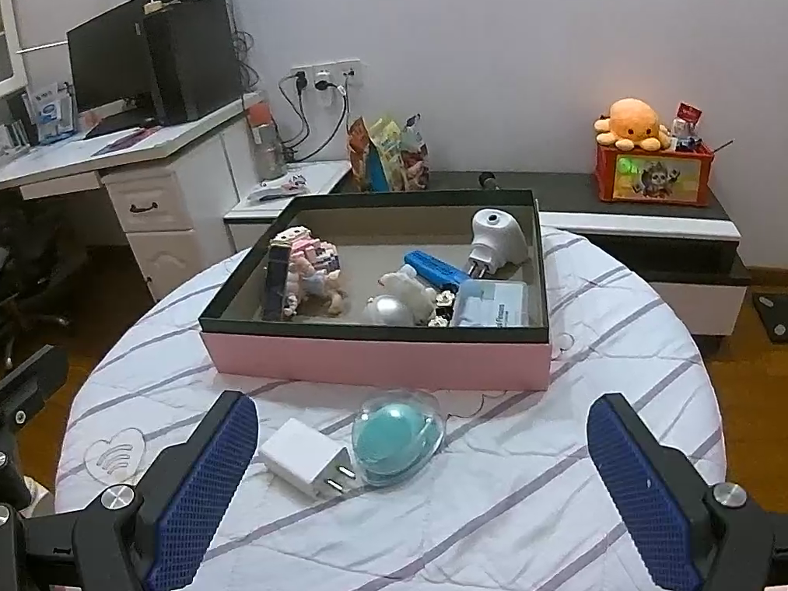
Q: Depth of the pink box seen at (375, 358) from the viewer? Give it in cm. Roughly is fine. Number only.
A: 35
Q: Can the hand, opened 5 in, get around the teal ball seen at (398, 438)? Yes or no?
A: yes
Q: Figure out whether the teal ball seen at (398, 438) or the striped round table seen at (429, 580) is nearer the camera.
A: striped round table
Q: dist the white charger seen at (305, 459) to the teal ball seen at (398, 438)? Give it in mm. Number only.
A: 63
